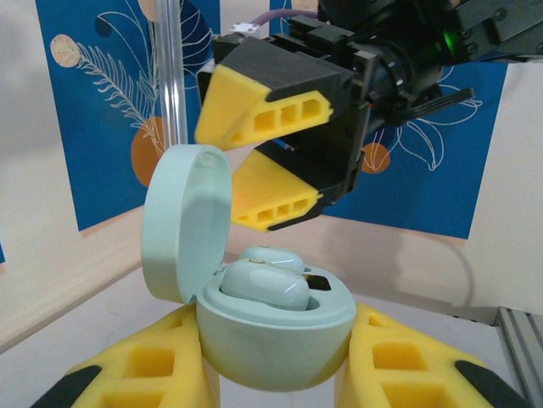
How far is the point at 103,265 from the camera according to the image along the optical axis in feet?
2.225

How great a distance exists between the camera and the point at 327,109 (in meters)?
0.157

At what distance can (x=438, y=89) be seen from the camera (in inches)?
9.70

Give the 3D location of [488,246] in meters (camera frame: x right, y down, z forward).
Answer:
(0.398, 0.082, 0.609)

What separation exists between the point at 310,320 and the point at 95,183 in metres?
0.666

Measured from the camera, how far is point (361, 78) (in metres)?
0.170

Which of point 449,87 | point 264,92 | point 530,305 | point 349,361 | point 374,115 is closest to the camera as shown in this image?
point 349,361

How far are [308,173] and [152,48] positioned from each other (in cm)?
66.0

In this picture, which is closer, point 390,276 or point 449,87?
point 449,87

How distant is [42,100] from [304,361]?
0.617 metres

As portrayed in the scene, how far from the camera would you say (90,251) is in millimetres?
644

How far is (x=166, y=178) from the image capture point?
0.227 ft

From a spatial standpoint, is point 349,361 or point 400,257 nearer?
point 349,361

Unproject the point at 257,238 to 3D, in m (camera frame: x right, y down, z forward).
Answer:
(-0.036, 0.088, 0.809)

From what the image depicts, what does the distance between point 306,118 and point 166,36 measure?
696 mm

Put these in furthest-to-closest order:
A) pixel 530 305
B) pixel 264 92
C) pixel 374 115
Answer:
pixel 530 305 → pixel 374 115 → pixel 264 92

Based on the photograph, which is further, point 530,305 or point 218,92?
point 530,305

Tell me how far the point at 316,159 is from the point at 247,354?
6.48 inches

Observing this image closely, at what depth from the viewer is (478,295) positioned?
0.640 m

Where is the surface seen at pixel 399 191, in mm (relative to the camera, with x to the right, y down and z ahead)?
(246, -20, 646)

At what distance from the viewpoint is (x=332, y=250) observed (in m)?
0.738

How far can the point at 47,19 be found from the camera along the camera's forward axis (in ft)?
1.677

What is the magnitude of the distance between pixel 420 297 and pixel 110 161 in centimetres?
68.7
